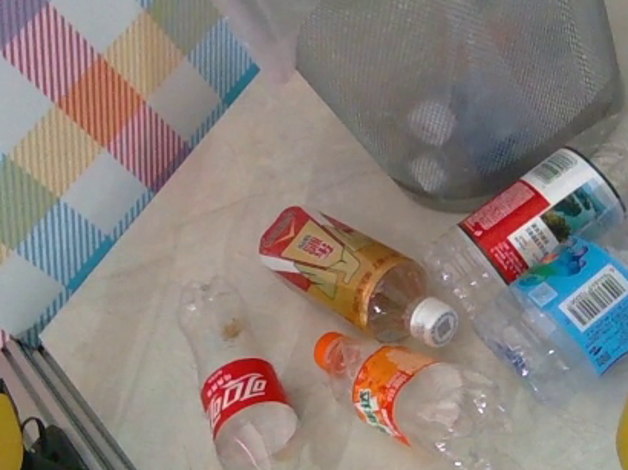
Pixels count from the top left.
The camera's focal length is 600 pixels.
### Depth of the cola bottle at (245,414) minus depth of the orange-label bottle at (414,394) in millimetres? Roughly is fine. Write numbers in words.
Sixty-six millimetres

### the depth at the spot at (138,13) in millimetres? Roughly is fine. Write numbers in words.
Seven hundred eighty-three millimetres

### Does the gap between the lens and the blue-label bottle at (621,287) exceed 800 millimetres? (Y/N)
N

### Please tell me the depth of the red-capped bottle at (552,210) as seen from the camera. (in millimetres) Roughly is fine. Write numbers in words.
Three hundred eighty-six millimetres

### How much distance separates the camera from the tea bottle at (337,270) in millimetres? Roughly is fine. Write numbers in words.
Four hundred forty-seven millimetres

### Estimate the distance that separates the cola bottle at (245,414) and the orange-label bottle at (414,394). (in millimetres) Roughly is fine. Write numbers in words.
One hundred twenty-nine millimetres

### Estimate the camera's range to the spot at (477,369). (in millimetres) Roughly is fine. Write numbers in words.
Four hundred fifteen millimetres

